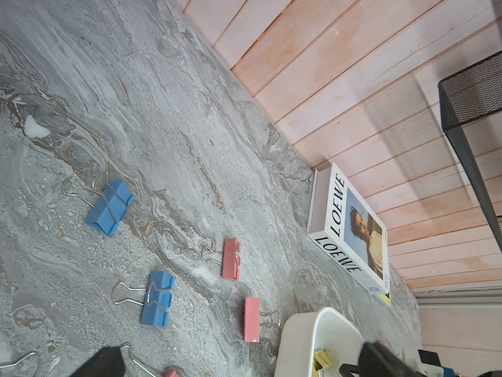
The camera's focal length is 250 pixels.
If the camera were rotated 180 degrees about its viewing axis, would the blue clip at (158, 296) appear to the left of the gripper?
no
To centre the blue clip at (158, 296) in the next shot, should the wrist yaw right or left?
left
